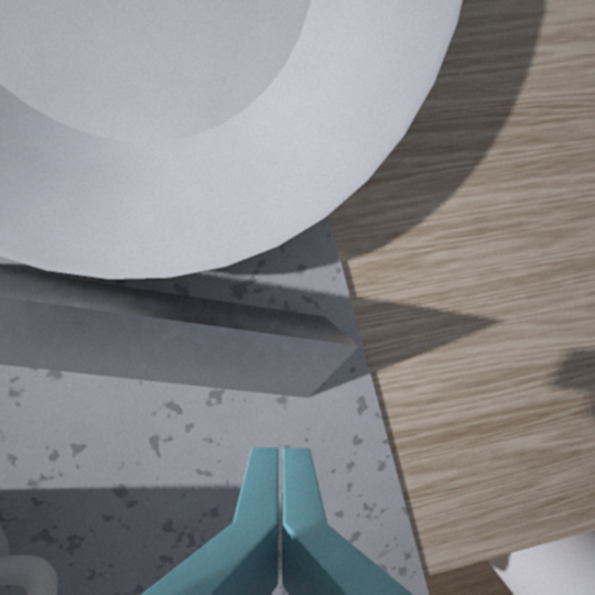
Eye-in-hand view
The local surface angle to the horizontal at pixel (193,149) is 19°.
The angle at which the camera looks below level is 74°.
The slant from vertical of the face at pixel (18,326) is 44°.
